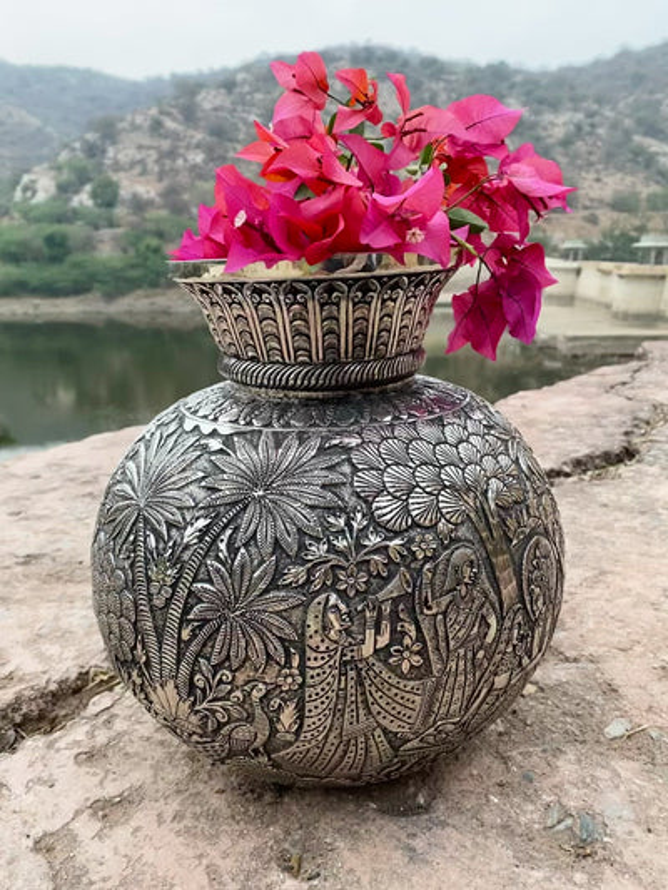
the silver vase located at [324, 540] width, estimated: 0.265 m.
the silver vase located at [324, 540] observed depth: 0.598 m.
